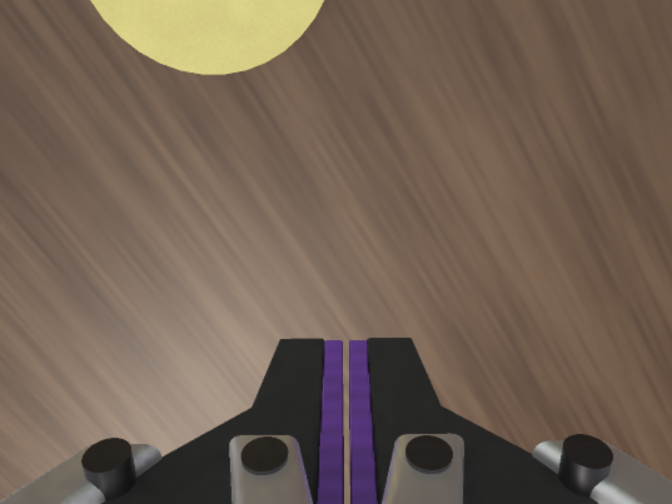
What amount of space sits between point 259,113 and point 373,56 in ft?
0.150

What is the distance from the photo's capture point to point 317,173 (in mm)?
233

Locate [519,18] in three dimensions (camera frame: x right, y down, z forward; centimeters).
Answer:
(6.3, -8.0, 20.9)

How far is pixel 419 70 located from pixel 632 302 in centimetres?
13.1

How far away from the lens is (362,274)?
25.0 centimetres

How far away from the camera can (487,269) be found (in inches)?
9.78

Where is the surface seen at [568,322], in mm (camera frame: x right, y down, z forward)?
(98, 29, 258)

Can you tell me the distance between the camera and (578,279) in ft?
0.819

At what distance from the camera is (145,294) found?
256mm

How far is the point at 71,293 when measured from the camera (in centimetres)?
25.6

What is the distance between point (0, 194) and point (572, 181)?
0.220 m

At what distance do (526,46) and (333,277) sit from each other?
113mm

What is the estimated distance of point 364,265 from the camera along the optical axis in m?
0.249

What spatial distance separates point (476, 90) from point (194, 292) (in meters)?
0.137

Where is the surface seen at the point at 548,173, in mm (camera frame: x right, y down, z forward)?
(81, -30, 231)

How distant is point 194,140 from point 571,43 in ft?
0.457

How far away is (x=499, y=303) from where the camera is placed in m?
0.255

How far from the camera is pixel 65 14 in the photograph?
21.1cm
